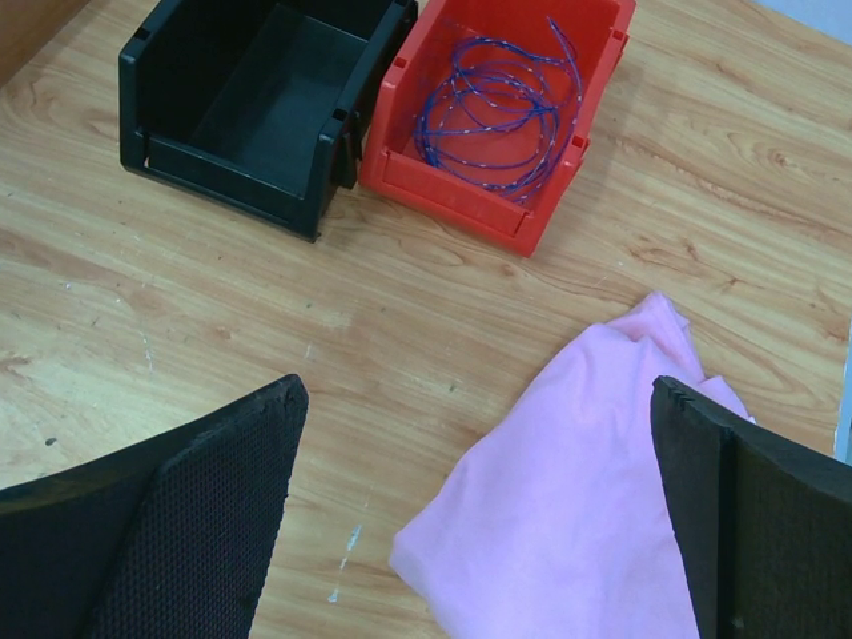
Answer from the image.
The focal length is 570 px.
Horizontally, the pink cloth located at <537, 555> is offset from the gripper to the right.
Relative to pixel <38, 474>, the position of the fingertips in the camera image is higher.
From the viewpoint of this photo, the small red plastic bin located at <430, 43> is 36 cm away.
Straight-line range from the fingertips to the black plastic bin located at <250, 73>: 35 cm.
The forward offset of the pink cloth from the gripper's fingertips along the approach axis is 2 cm.
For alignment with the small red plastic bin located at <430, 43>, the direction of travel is left.
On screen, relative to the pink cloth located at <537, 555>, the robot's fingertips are higher.
